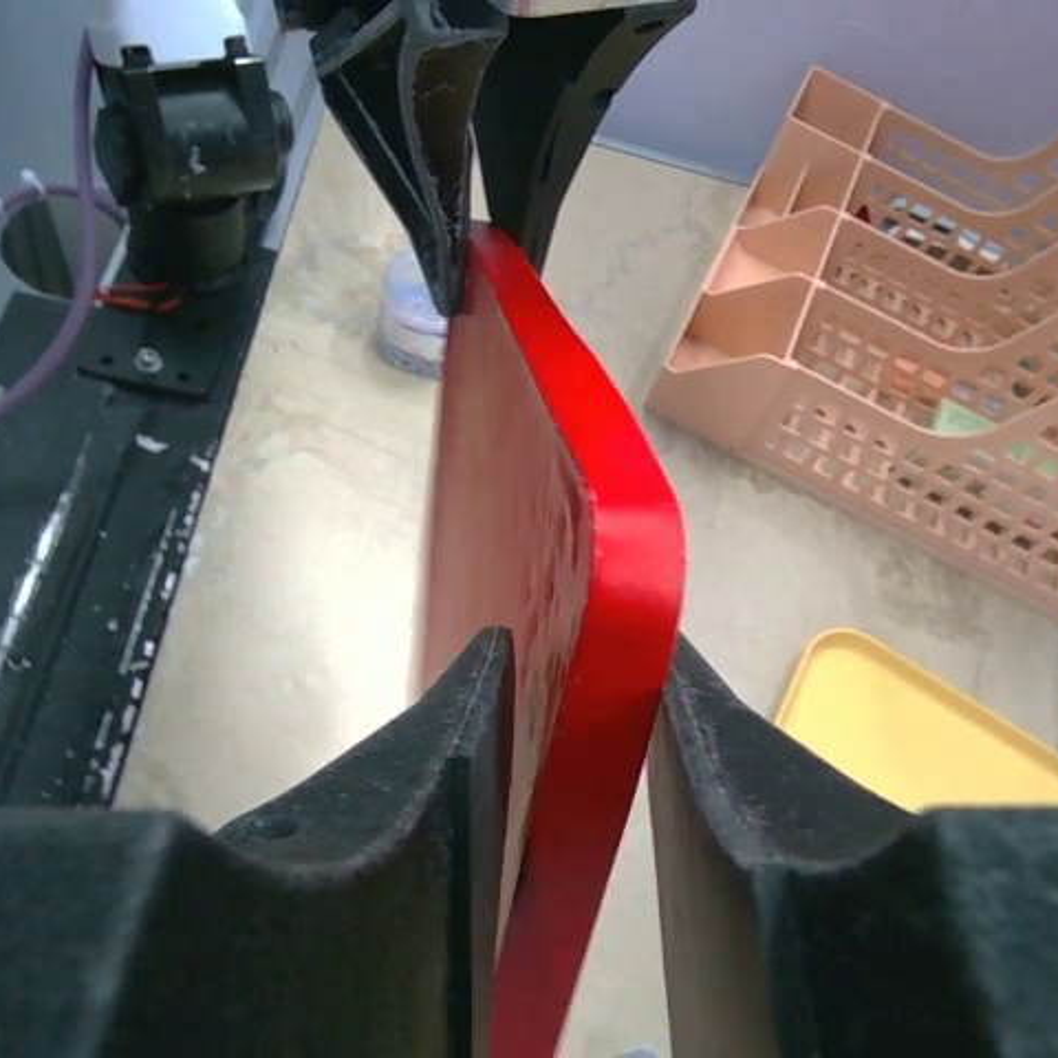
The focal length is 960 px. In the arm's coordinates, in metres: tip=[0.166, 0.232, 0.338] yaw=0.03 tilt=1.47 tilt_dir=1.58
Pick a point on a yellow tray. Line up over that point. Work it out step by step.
Yellow tray: at (871, 715)
Spot straight below the gripper: (578, 642)
Gap right in the image ≈ 0.264 m
Gap up in the image ≈ 0.150 m (measured in the arm's xy plane; from this camera angle, the point appears below the landing spot)
Image right, in the arm's axes = (cos(yaw), sin(yaw)) = (cos(0.03), sin(0.03)) = (1.000, 0.030)
Image up, in the arm's axes = (-sin(yaw), cos(yaw)) = (-0.030, 1.000)
Move = gap right × image right + gap up × image up = 0.264 × (1.000, 0.030) + 0.150 × (-0.030, 1.000) = (0.260, 0.158) m
New position = tip + move = (0.166, 0.232) + (0.260, 0.158) = (0.426, 0.390) m
Length of the move = √(0.260² + 0.158²) = 0.304 m
Lined up already (within 0.02 m)? 0.304 ≥ 0.02, so no
